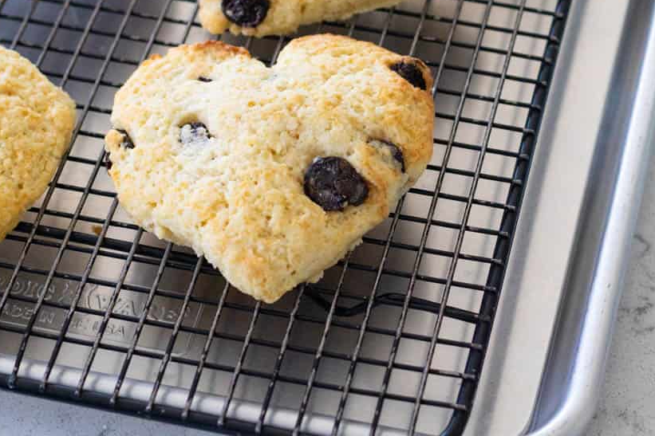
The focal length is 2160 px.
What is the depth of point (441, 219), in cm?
64.2
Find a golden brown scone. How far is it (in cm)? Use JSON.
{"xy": [270, 152], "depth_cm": 61.2}
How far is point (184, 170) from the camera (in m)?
0.613
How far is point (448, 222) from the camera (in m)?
0.628
